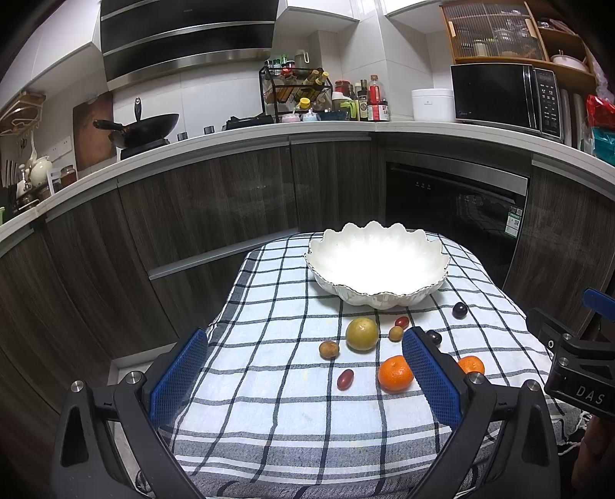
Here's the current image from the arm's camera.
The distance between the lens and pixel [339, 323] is 37.6 centimetres.
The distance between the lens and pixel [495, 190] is 49.6 centimetres.
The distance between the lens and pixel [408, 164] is 77.9 centimetres.
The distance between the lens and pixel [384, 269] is 49.6 centimetres.
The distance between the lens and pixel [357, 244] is 55.7 centimetres.
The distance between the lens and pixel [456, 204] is 64.6 centimetres.
